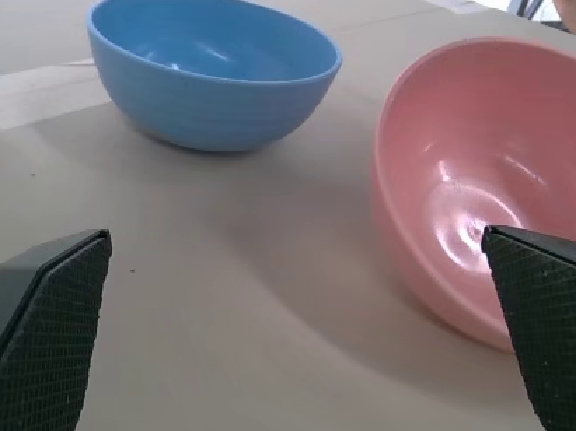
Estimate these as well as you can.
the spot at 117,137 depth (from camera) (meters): 0.282
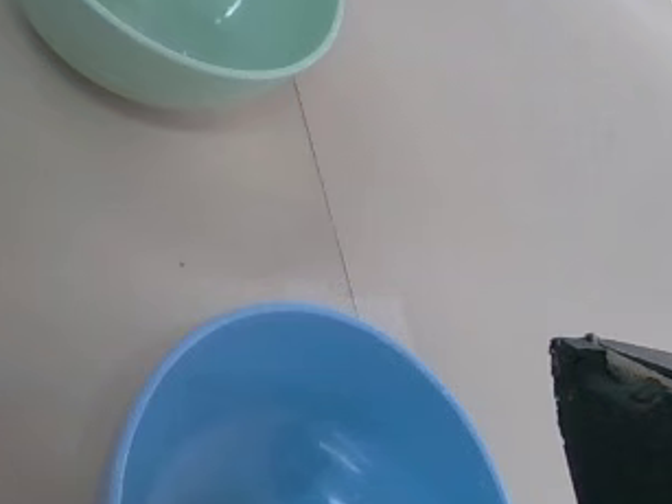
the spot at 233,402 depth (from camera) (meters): 0.251
